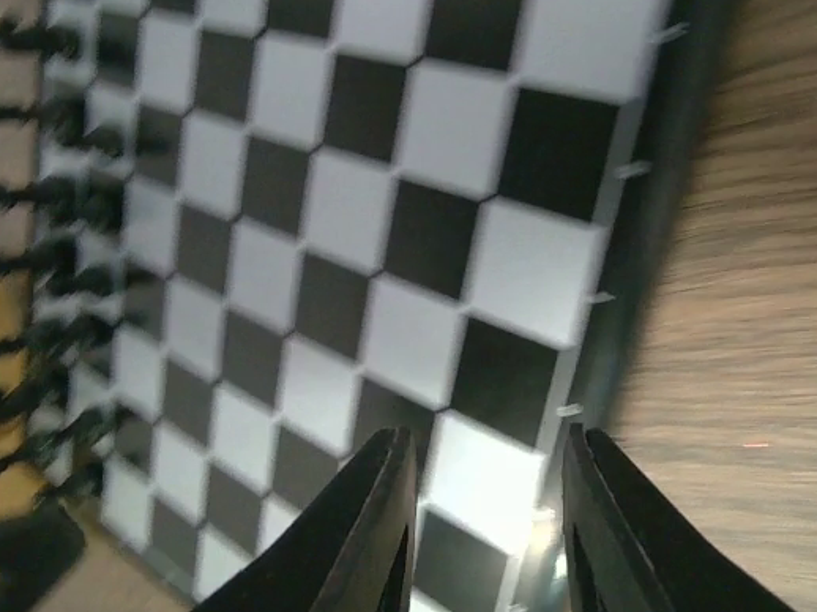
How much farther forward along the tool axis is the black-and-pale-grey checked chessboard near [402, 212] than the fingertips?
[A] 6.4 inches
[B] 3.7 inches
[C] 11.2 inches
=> B
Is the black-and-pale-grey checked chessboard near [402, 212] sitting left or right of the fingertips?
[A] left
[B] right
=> A
